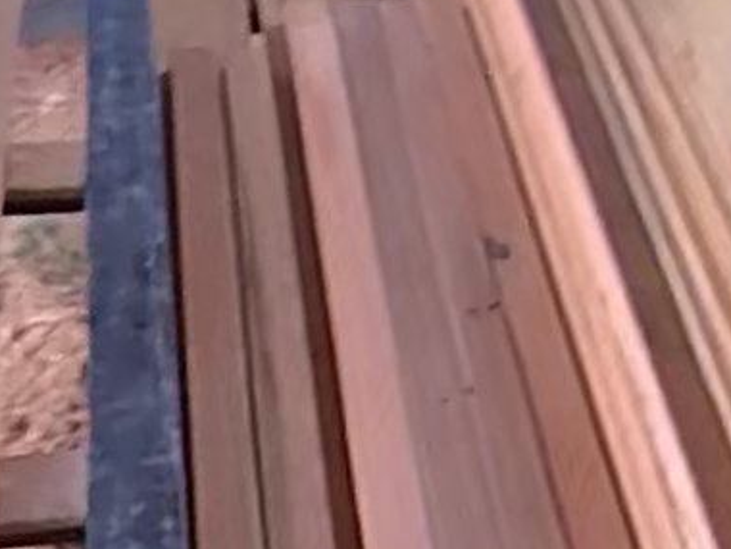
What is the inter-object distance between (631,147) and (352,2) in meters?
0.641

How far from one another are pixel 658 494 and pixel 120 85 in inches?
36.29

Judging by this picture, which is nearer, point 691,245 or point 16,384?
point 691,245

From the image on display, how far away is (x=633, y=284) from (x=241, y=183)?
57.7 centimetres

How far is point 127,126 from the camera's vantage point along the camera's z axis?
178.2 centimetres

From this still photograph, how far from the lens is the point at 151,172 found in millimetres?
1756

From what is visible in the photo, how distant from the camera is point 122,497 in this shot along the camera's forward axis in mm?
1429

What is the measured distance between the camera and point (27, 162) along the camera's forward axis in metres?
1.763

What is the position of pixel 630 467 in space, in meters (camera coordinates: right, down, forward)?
(0.285, 0.208, 1.499)

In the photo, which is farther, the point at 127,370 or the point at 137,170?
the point at 137,170

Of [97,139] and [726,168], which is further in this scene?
[97,139]

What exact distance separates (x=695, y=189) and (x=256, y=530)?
2.054 ft

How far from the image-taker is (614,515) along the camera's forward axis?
4.853 feet

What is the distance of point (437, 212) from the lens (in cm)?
183.0

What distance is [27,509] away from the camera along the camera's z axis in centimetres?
139.9

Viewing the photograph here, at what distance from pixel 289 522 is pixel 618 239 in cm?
51.4

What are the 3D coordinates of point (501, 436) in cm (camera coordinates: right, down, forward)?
(15.4, 18.5, 157.0)

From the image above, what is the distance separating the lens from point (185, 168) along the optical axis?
6.407 ft

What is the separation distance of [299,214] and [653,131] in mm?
462

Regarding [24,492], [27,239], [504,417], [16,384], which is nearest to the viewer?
[24,492]

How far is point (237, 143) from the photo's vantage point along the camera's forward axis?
188.2cm

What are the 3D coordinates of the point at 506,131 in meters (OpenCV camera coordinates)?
(0.191, -0.194, 1.839)

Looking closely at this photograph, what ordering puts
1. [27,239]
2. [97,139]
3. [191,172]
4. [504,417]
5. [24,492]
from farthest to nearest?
[27,239], [191,172], [97,139], [504,417], [24,492]
